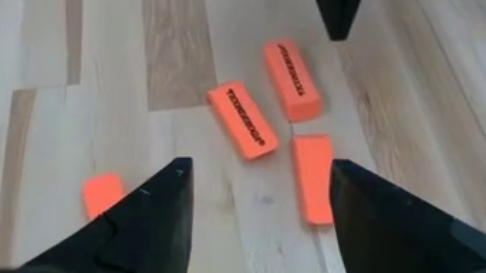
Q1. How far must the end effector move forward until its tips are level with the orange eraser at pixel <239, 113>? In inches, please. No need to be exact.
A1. 7

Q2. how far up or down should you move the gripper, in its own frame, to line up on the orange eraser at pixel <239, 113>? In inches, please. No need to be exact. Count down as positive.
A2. 2

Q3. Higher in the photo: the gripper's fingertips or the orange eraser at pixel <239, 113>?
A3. the orange eraser at pixel <239, 113>

